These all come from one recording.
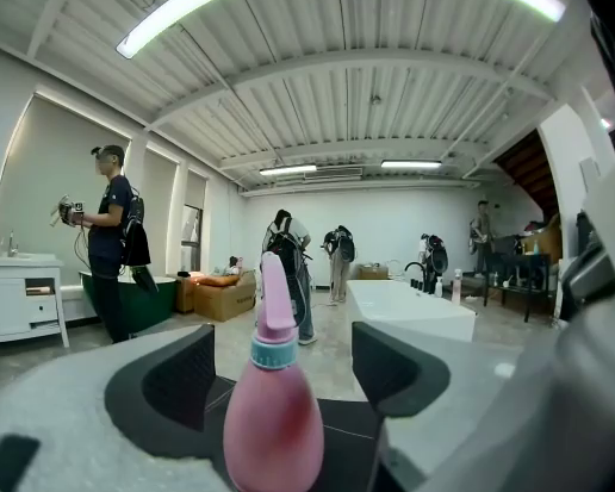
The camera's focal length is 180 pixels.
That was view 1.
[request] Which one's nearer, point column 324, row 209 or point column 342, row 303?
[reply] point column 342, row 303
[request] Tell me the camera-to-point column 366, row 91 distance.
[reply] 1.85m
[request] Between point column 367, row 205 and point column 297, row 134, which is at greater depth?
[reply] point column 367, row 205
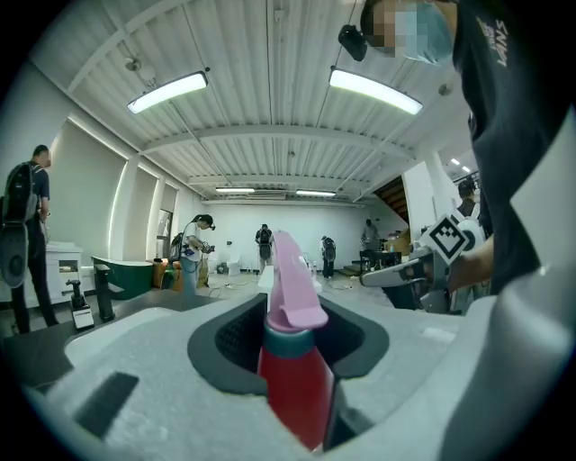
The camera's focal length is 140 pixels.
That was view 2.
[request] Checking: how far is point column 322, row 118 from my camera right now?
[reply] 1.78m
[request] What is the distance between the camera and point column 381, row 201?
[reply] 5.02m
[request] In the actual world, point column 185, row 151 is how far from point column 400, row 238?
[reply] 5.38m
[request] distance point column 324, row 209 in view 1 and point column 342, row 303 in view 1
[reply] 2.31m
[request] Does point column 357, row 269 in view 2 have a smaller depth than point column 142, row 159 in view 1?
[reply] no
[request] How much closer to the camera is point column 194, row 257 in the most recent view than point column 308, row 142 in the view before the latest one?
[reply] 1.39m
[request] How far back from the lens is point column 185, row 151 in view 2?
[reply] 2.39m
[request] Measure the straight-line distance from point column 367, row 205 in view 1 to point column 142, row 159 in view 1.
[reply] 4.65m
